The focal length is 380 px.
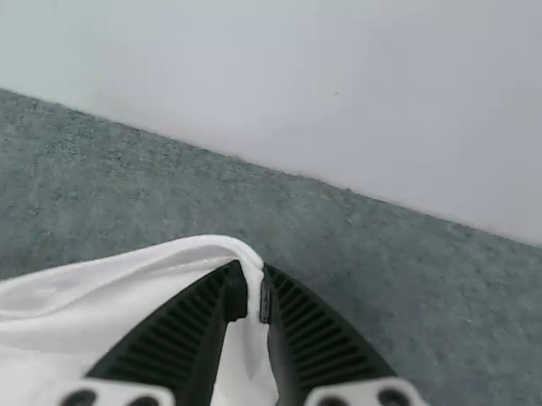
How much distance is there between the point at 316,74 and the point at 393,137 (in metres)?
0.113

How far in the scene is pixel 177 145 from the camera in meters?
0.439

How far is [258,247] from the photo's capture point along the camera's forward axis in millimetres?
400

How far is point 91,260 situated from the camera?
35.1 centimetres

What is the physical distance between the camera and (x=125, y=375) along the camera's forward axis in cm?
7.8

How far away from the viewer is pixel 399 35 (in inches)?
12.20

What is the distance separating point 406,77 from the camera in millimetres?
342

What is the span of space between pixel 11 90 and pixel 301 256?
0.366m

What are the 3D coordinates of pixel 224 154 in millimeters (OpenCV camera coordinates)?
(-65, -58, 451)

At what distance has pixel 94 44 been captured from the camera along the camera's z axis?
364 millimetres

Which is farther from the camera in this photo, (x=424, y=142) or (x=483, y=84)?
(x=424, y=142)

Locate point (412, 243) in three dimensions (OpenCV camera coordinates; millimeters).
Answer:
(157, 47, 455)

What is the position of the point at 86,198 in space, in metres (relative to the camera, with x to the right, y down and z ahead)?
(-0.191, -0.005, 0.380)

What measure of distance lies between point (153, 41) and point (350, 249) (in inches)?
11.38

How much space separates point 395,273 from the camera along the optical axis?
42.8 centimetres

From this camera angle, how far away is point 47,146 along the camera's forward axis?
397 mm

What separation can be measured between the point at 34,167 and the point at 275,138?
9.79 inches

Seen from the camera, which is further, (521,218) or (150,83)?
(521,218)

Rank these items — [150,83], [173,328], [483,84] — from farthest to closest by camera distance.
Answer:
1. [150,83]
2. [483,84]
3. [173,328]

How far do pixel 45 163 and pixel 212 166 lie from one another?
0.551 ft

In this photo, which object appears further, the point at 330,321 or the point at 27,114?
the point at 27,114

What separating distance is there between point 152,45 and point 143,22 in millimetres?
23

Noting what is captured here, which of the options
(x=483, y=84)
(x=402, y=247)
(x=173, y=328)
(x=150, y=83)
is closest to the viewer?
(x=173, y=328)
